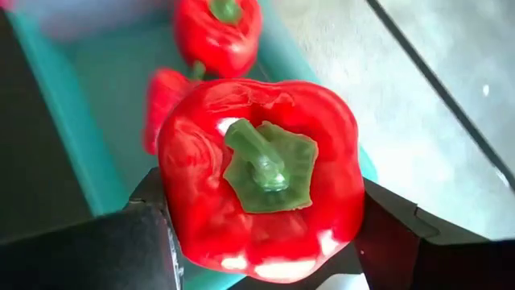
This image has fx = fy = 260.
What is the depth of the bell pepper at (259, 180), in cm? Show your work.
Physical size: about 6.5 cm
Edges: (162, 180), (362, 180)
Apparent size = 362 - 162 = 200 px
Depth = focal length * physical size / apparent size = 260 * 6.5 / 200 = 8.4 cm
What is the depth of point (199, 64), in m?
0.228
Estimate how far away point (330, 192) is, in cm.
8.2
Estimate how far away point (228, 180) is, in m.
0.081
